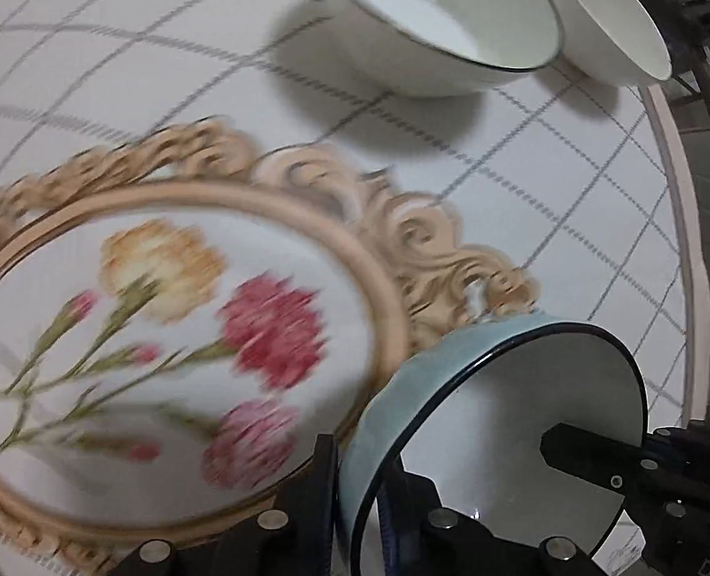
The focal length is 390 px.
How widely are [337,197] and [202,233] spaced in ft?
0.190

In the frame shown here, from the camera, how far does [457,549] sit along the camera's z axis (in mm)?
57

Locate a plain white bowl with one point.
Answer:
(620, 19)

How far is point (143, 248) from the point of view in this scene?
140 millimetres

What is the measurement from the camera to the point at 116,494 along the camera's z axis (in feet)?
0.426

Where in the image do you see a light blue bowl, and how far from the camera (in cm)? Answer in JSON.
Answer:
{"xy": [507, 420], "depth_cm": 12.5}

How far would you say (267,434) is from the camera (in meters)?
0.149

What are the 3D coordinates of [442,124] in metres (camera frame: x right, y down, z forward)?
(0.042, -0.082, 0.175)

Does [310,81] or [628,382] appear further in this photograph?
[310,81]

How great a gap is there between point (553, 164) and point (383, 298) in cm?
13.1

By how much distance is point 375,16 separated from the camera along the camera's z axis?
115 millimetres

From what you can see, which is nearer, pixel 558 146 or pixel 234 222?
pixel 234 222

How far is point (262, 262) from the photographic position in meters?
0.152

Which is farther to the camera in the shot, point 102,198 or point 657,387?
point 657,387

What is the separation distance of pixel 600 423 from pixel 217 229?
0.162 meters

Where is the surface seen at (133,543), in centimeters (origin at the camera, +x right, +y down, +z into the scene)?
(-10.6, 11.6, 12.9)

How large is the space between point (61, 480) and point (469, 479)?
0.182 metres

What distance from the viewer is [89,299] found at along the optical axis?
0.133 m

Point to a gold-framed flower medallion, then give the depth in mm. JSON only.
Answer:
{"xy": [163, 326], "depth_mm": 141}

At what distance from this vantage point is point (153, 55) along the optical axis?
14.1cm
